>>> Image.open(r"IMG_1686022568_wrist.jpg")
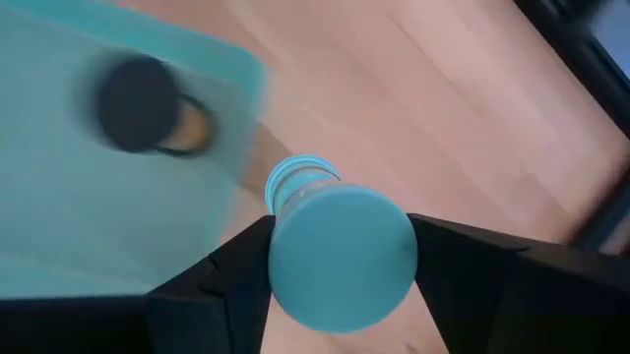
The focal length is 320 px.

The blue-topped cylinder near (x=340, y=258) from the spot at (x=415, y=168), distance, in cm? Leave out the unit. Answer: 21.6
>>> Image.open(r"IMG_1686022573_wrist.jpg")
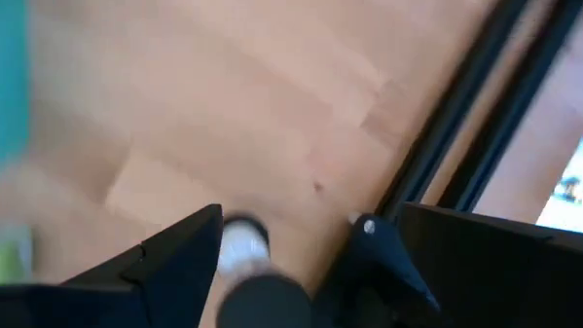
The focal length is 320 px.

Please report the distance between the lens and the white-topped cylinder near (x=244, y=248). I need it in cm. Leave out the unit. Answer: 20.5
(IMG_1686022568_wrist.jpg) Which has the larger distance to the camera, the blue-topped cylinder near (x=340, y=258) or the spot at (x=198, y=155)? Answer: spot at (x=198, y=155)
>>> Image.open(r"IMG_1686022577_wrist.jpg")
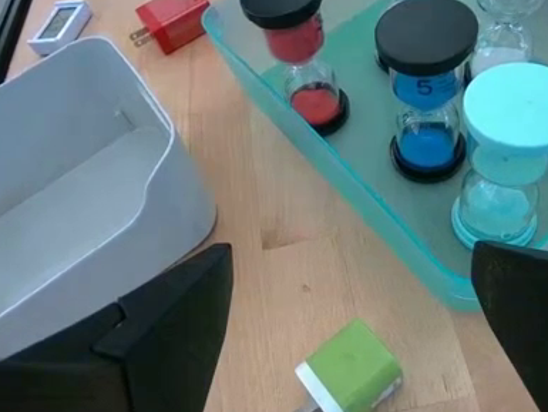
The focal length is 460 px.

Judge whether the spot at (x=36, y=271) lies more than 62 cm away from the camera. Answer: No
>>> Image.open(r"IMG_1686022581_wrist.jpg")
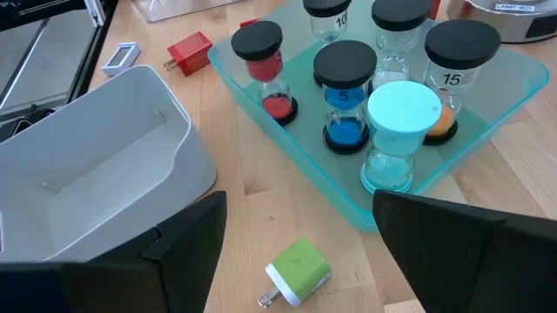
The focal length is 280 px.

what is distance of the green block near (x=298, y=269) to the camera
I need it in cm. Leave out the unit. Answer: 20.1
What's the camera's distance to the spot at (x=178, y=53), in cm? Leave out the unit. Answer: 39.2
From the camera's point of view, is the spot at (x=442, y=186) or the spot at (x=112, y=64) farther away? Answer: spot at (x=112, y=64)
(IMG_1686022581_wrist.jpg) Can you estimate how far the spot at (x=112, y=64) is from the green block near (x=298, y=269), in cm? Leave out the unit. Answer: 42.0
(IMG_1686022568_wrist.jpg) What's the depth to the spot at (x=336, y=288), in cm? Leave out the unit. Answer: 8.6
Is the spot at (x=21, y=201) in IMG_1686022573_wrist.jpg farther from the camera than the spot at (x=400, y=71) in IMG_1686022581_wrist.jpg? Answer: No
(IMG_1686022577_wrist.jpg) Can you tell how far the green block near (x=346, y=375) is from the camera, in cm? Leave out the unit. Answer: 20.1
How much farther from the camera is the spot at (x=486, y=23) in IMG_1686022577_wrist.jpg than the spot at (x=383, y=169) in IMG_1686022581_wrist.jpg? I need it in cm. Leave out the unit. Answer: 3.4
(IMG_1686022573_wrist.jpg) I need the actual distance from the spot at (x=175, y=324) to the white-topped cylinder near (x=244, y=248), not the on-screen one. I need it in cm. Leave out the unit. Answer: 13.4
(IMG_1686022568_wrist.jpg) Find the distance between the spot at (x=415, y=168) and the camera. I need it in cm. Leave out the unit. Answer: 28.3
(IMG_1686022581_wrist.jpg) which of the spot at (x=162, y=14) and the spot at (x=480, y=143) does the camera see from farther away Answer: spot at (x=162, y=14)
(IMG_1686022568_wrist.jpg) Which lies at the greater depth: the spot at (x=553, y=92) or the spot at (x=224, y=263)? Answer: spot at (x=553, y=92)
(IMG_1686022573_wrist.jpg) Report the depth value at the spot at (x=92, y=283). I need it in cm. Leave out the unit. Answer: 5.6
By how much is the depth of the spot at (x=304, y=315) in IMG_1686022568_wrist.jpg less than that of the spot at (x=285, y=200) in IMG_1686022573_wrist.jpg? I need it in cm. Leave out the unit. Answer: 15.9
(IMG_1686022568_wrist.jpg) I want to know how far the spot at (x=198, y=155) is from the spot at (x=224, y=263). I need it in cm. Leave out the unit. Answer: 19.5
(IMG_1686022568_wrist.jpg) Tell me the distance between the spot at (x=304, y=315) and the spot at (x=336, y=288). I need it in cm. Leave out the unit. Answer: 1.2
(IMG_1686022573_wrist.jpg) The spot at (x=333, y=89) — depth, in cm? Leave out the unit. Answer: 24.5
